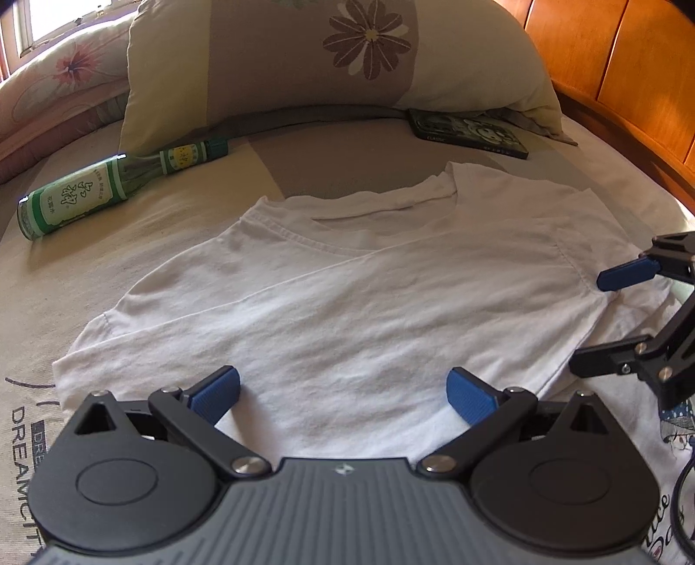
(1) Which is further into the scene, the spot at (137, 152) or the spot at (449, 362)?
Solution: The spot at (137, 152)
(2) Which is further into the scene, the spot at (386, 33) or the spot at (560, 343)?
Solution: The spot at (386, 33)
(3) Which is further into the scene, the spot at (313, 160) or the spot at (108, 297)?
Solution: The spot at (313, 160)
